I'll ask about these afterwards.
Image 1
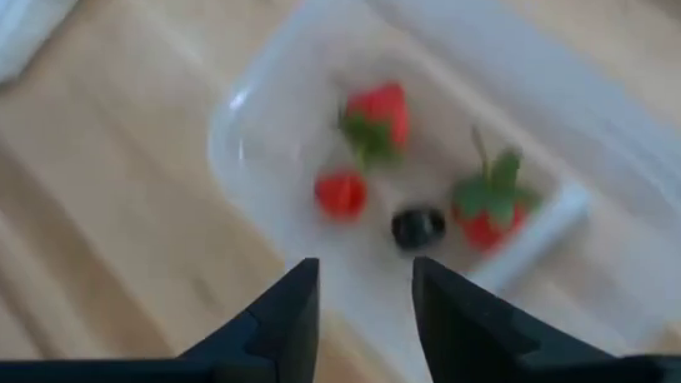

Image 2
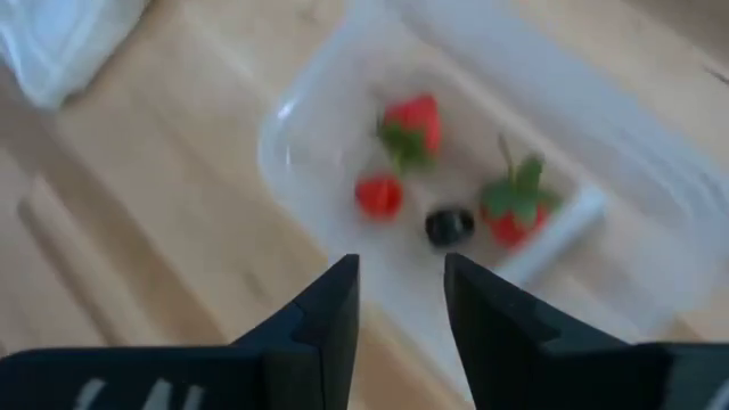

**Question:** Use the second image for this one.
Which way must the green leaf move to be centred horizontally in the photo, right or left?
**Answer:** left

